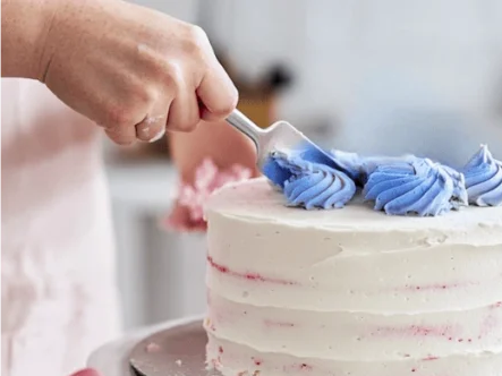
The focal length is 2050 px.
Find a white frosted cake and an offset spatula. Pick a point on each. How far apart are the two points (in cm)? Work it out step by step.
White frosted cake: at (379, 291), depth ≈ 108.5 cm
Offset spatula: at (280, 142), depth ≈ 119.0 cm
Difference across the image ≈ 10.6 cm
Depth difference = 119.0 − 108.5 = 10.5 cm
Total distance = √(difference across the image² + depth difference²) = √(10.6² + 10.5²) = 14.9 cm
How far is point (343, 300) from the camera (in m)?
1.09
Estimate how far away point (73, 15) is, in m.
1.06
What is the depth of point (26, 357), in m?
1.41
